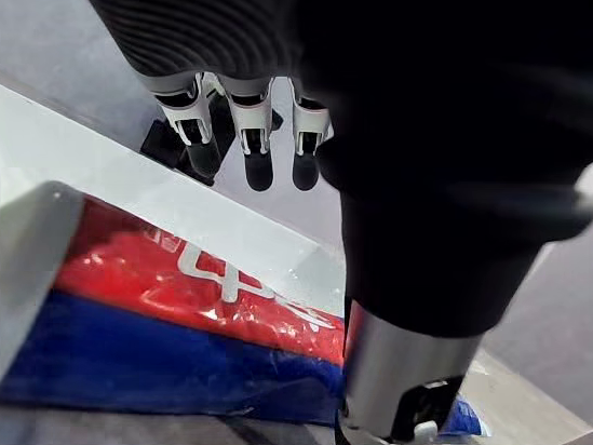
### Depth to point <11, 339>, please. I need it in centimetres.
6.6 centimetres.

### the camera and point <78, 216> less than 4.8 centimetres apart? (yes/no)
No.

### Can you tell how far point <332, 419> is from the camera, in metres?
0.109 metres.

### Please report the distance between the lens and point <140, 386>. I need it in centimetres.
7.6 centimetres.

